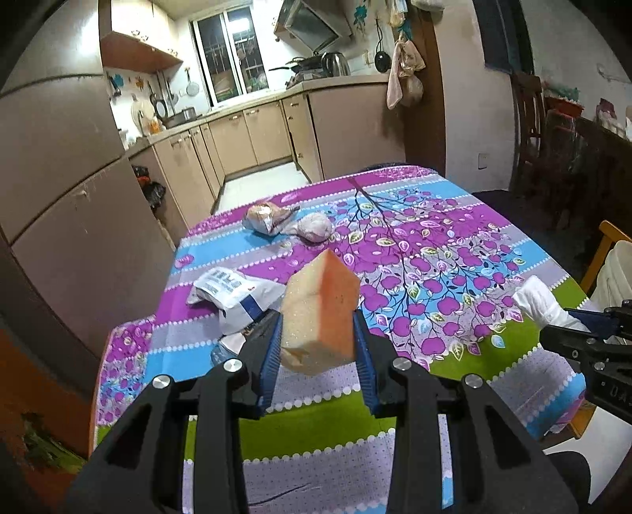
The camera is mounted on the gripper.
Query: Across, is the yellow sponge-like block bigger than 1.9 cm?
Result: yes
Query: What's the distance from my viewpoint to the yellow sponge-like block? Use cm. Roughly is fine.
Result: 10 cm
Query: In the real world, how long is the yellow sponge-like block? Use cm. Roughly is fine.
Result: 6 cm
